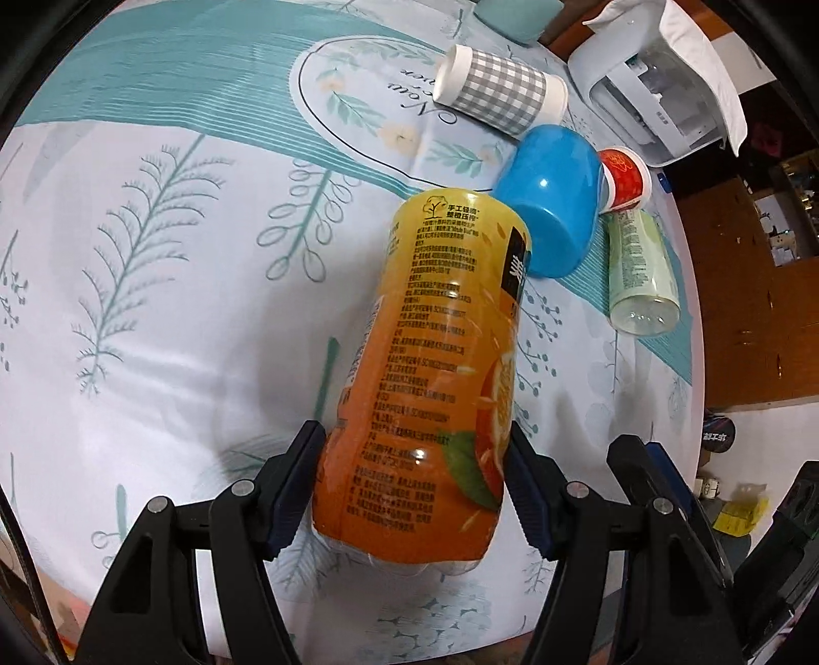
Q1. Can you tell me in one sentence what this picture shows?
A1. A gripper's black fingers are around an orange and yellow bottle above a table with a white and teal leaf-patterned cloth, with several cups and a can farther back.

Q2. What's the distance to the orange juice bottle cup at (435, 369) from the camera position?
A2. ~3.3 inches

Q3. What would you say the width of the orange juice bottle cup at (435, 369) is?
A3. ~2.0 inches

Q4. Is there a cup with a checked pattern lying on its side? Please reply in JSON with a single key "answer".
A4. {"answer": "yes"}

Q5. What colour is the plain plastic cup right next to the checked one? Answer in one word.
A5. Blue

